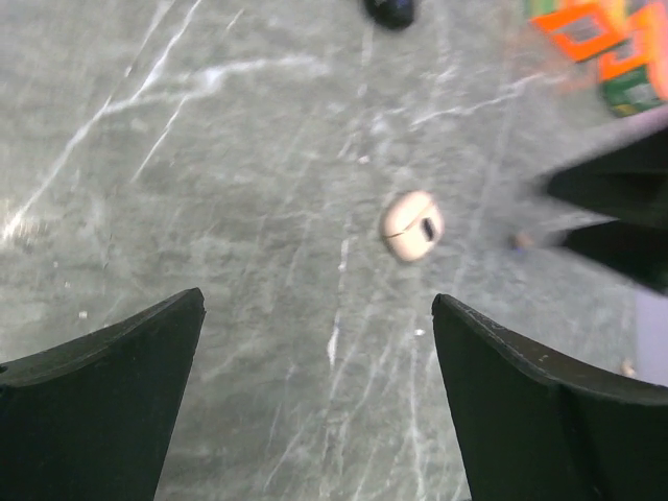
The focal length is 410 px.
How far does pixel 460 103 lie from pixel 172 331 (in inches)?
14.34

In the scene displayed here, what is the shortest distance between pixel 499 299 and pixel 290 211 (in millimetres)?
248

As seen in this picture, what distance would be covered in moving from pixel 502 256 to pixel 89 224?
1.192 ft

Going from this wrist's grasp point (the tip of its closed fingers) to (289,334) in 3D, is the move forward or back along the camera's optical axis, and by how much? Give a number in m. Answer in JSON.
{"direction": "forward", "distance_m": 0.105}

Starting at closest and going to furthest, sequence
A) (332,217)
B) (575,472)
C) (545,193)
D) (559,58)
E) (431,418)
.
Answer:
(575,472), (545,193), (332,217), (431,418), (559,58)

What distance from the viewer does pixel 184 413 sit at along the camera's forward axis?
0.695 feet

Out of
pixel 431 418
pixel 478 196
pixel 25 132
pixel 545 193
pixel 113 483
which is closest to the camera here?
pixel 113 483

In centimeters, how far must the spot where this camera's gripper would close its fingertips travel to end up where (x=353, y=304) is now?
14.2

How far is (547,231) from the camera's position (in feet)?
1.576

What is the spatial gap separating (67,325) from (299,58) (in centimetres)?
21.6

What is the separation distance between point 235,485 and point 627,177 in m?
0.275

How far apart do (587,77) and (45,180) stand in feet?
2.319

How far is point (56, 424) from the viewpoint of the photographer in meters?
0.073

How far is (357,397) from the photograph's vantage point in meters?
0.282

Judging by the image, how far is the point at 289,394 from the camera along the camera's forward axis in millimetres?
251

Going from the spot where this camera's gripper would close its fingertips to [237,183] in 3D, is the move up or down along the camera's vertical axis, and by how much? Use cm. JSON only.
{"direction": "up", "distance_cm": 5.9}

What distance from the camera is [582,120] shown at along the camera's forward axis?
58.2 centimetres

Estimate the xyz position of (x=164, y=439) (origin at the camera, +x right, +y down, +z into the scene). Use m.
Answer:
(-0.049, 0.055, 0.119)

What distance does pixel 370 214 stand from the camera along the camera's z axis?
30.6 cm

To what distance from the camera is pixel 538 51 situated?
20.28 inches

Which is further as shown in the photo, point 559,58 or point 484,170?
point 559,58

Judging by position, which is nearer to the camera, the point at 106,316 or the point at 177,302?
the point at 177,302

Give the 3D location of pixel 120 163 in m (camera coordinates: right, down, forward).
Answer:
(-0.107, -0.045, 0.205)

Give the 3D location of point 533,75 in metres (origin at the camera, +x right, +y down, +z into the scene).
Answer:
(0.249, -0.219, 0.500)

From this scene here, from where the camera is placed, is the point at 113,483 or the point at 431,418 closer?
the point at 113,483

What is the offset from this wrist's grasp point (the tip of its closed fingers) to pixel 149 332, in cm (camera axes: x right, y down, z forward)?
(-4.3, 0.4, -4.0)

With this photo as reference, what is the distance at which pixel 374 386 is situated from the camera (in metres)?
0.293
